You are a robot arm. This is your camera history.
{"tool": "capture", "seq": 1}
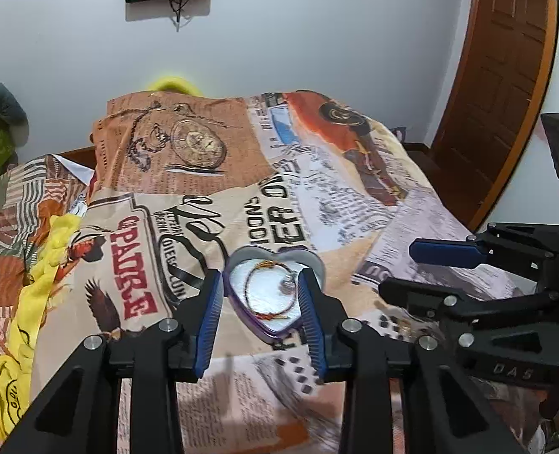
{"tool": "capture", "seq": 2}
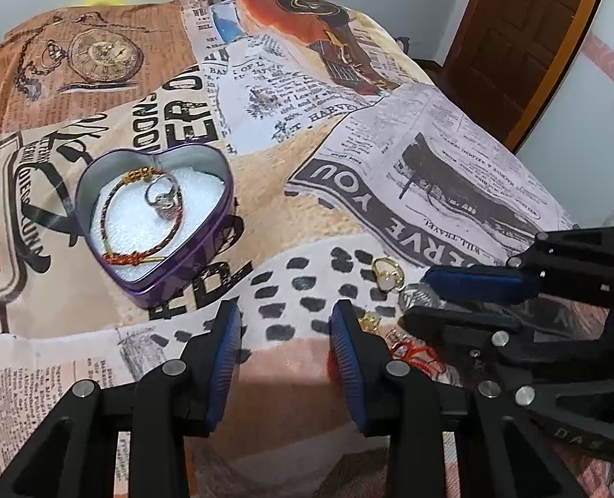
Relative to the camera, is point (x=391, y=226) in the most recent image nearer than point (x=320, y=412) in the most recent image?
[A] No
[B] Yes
[A]
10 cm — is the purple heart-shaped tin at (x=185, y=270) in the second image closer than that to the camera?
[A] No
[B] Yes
[A]
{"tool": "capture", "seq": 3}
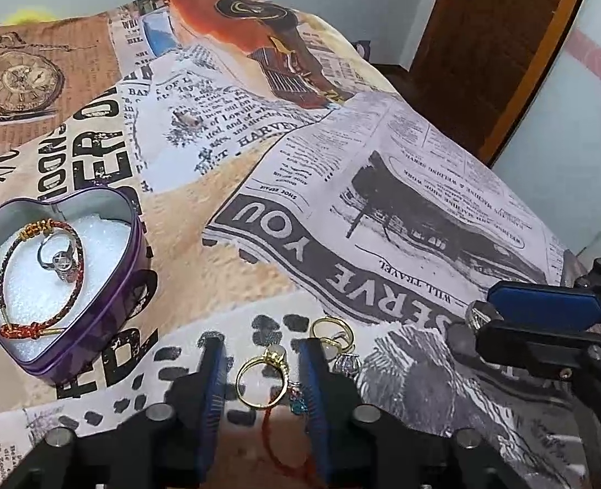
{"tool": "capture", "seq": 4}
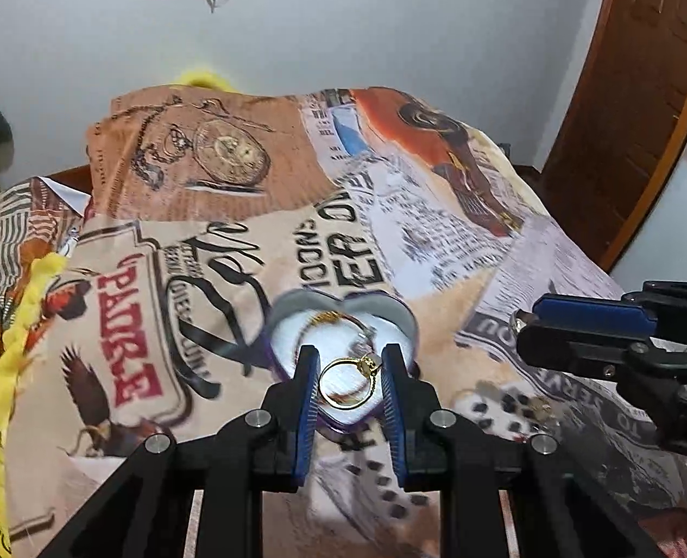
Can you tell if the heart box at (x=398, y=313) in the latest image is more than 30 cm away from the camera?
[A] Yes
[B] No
[B]
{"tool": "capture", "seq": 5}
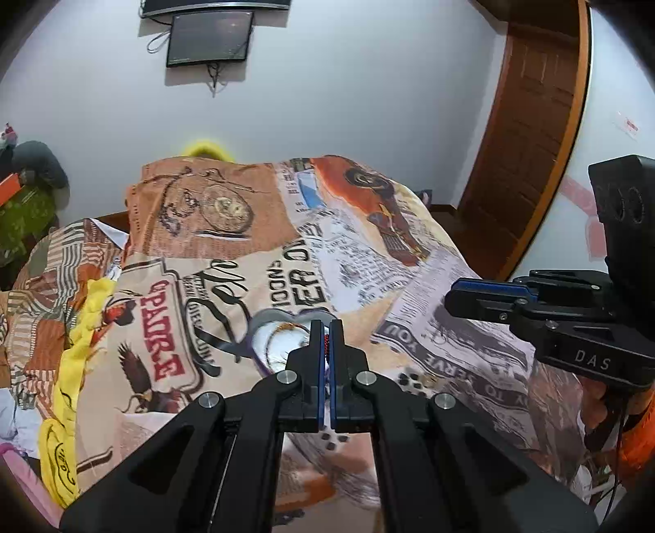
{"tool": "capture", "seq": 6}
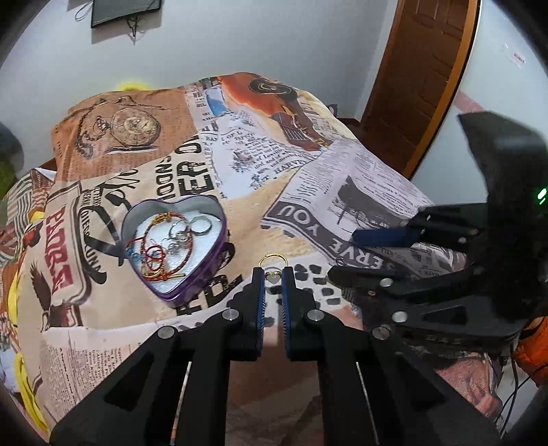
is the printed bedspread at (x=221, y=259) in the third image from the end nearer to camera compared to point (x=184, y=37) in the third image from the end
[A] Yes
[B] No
[A]
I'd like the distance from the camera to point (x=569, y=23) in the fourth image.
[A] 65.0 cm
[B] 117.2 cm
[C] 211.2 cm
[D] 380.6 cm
[B]
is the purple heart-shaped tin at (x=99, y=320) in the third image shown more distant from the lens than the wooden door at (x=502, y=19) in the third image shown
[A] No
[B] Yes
[A]
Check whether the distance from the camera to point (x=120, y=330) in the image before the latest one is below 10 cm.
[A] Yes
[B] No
[B]
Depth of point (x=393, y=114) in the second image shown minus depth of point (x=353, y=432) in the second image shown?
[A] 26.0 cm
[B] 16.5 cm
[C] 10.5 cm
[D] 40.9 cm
[B]
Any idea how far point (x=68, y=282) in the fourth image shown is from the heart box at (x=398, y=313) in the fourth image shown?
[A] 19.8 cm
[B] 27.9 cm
[B]
